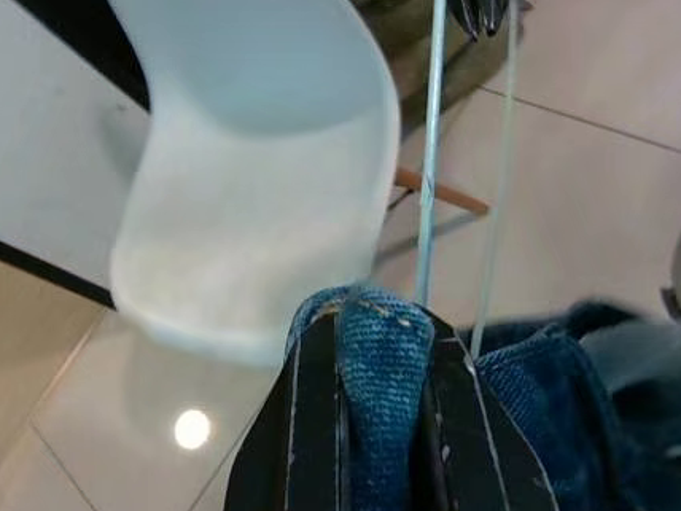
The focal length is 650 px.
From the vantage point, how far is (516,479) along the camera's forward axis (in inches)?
2.85

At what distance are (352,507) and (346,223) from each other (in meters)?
0.81

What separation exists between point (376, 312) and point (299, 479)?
2.6cm

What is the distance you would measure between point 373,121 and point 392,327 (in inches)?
34.52

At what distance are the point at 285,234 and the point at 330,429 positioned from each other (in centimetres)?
85.2

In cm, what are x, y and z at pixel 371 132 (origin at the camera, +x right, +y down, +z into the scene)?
(4.4, -17.7, 93.7)

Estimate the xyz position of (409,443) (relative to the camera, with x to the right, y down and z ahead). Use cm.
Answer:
(0.9, 2.3, 8.1)

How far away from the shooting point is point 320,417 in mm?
78

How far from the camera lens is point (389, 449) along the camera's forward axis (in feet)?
0.26

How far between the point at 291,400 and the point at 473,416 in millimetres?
22

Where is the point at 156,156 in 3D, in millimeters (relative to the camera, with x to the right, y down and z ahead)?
(-305, -164, 1067)

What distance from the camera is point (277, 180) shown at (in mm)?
998

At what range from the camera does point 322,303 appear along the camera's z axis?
10.4 centimetres

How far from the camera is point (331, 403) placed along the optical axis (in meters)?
0.08

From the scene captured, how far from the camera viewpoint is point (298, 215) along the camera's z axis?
3.069 ft

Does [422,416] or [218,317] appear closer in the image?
[422,416]

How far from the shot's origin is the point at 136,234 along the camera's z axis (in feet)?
3.31

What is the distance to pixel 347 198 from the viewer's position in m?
0.91
